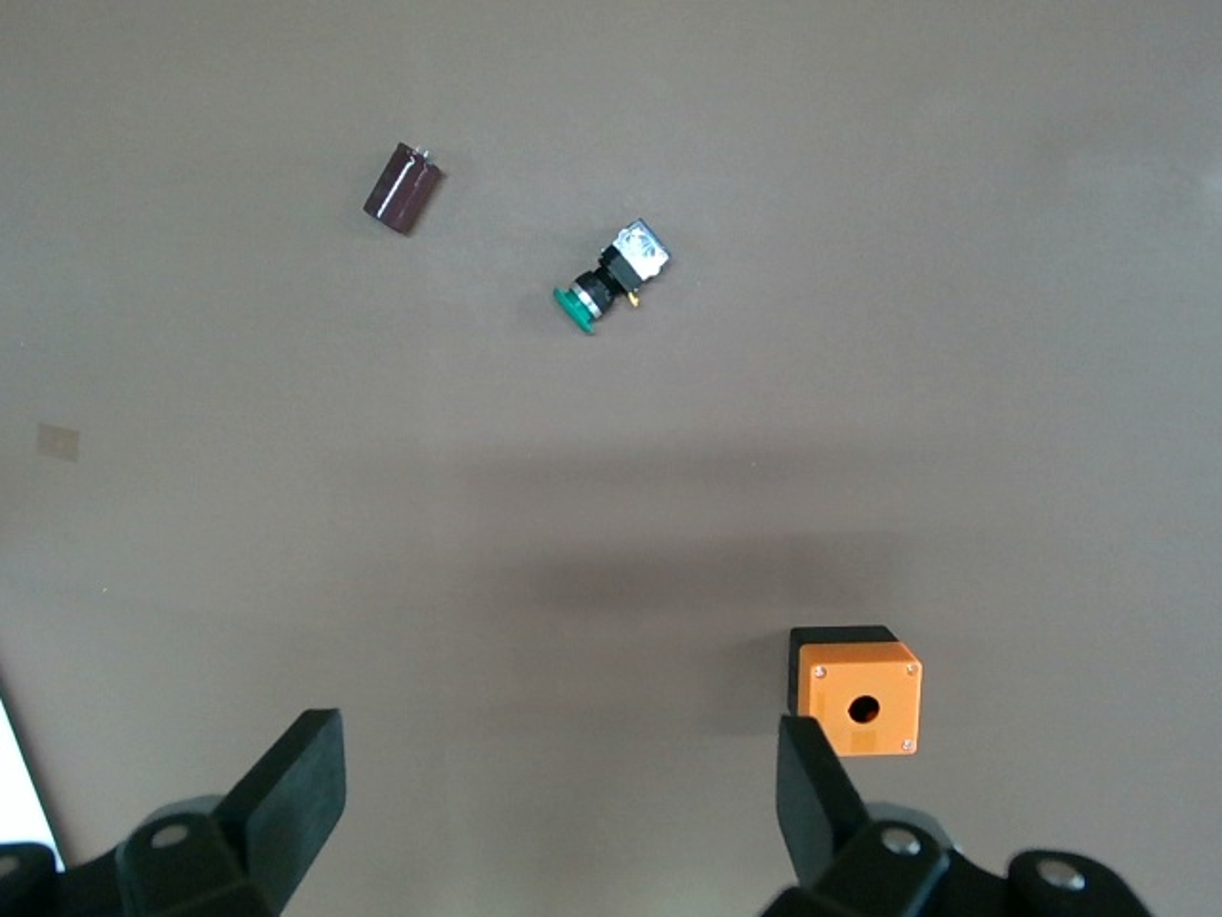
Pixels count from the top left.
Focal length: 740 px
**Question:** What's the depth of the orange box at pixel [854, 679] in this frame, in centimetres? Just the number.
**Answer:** 51.0

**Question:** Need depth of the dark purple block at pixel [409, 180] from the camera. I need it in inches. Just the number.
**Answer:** 19.0

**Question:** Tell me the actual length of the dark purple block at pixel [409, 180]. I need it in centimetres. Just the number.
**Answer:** 5.2

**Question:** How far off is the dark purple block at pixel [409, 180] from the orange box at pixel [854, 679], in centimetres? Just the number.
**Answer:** 45.0

